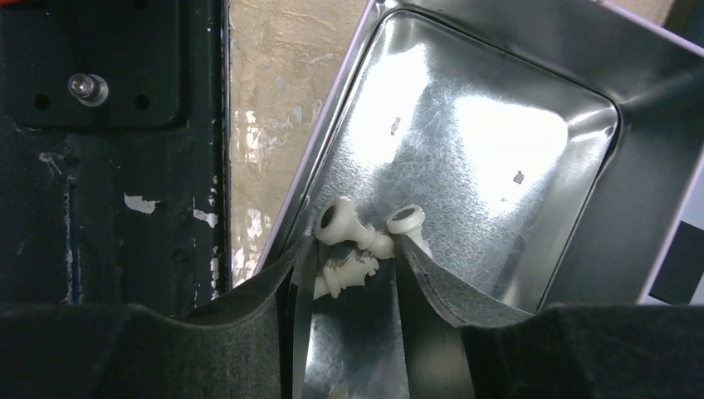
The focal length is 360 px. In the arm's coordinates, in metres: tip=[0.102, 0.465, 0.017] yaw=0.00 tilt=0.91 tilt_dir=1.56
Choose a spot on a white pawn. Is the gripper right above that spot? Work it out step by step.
White pawn: at (338, 226)
Spot straight below the gripper: (354, 242)
Gap right in the picture ≈ -0.006 m
Gap up in the picture ≈ 0.007 m
Picture right, in the arm's axes = (cos(yaw), sin(yaw)) = (cos(0.00), sin(0.00)) = (1.000, 0.000)
Picture up, in the arm's axes = (-sin(yaw), cos(yaw)) = (0.000, 1.000)
Move = gap right · picture right + gap up · picture up = -0.006 · (1.000, 0.000) + 0.007 · (0.000, 1.000) = (-0.006, 0.007) m
Goal = tip + move = (0.102, 0.465) + (-0.006, 0.007) = (0.096, 0.472) m
Length of the move = √((-0.006)² + 0.007²) = 0.009 m
Lined up (within 0.02 m)? 0.009 < 0.02, so yes
